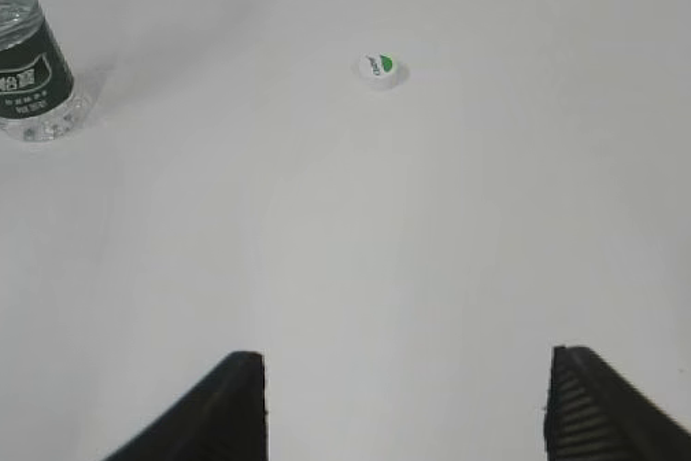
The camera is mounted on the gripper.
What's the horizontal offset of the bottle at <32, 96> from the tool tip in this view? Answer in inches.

left by 9.0

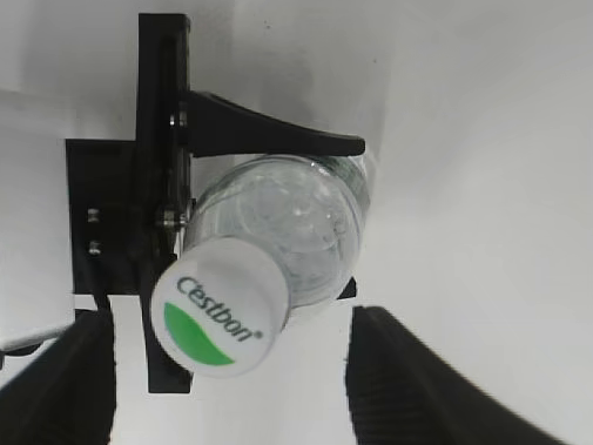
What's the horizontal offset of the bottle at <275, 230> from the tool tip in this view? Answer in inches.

right by 0.5

